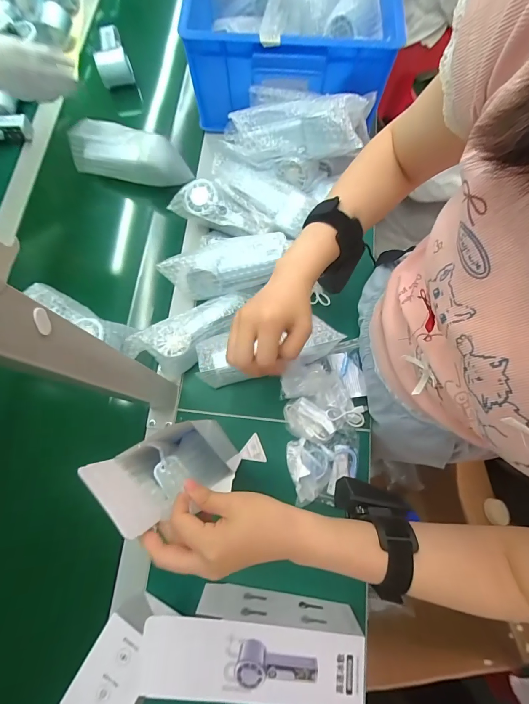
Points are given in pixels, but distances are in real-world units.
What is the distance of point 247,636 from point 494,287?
1.401 feet

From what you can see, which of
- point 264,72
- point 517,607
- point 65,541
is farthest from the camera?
point 65,541

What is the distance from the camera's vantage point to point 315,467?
448 millimetres

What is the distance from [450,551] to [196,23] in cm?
89.3

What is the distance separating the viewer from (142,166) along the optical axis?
1.852 ft

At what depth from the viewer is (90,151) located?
553 millimetres

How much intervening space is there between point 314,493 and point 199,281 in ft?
1.149

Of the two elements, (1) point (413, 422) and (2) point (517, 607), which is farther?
(1) point (413, 422)

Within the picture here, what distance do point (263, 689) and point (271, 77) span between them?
2.714 feet

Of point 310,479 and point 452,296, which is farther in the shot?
point 310,479

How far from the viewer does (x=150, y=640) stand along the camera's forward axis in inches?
13.95

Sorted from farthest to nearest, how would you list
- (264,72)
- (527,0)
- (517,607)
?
(264,72) → (517,607) → (527,0)

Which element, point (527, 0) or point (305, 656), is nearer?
point (527, 0)

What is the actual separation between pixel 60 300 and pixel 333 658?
0.579m

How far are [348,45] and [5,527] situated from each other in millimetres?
972

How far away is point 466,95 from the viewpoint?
207mm

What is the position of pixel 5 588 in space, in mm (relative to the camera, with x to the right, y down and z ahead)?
(-415, 381, 513)

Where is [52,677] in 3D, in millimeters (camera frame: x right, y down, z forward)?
(-302, 465, 456)

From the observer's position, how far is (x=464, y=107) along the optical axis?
214mm

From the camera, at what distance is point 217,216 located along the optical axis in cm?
51.6

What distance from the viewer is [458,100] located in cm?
21.6

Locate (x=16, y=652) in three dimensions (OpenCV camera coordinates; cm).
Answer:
(-36.5, 44.3, 46.9)

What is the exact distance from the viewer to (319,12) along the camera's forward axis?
559mm
